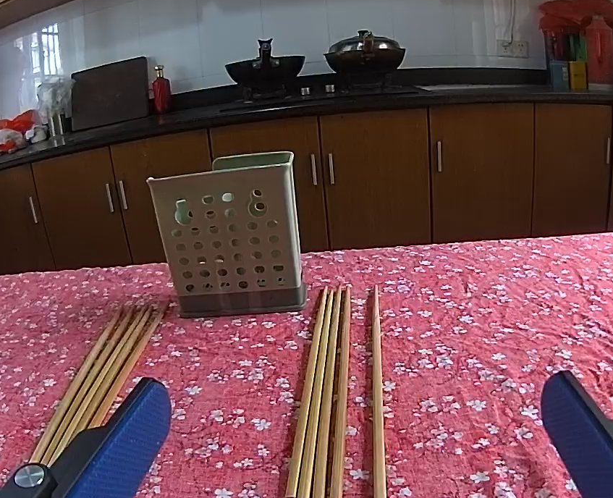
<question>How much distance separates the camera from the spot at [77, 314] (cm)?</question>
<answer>46.0 centimetres</answer>
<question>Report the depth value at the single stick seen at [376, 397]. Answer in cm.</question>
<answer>29.3 centimetres</answer>
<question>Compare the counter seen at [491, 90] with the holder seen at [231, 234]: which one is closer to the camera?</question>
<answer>the holder</answer>
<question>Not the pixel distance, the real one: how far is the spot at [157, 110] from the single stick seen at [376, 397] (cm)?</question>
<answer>191.1 centimetres</answer>
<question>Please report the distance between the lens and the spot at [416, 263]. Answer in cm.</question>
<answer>50.0 centimetres</answer>
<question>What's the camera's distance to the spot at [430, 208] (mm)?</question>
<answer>1569 millimetres</answer>
